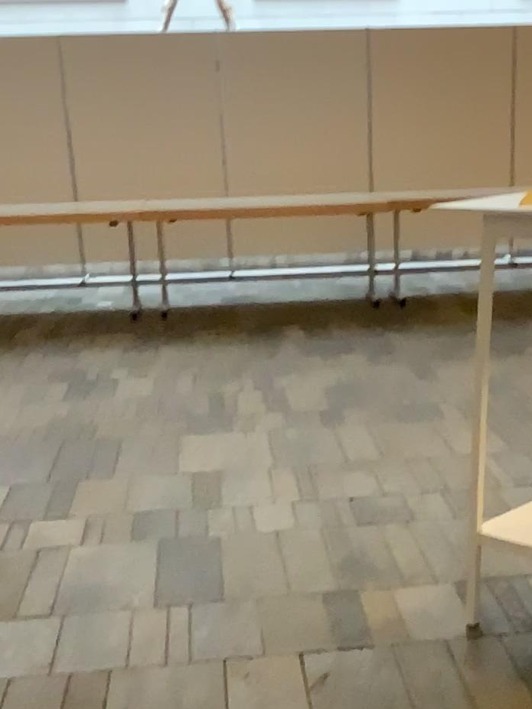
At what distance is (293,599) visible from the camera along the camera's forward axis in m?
3.65

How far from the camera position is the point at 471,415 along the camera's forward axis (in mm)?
3308

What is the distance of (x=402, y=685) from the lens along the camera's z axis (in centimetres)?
305

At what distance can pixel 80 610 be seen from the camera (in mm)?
3676

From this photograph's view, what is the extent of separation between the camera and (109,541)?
13.9 feet
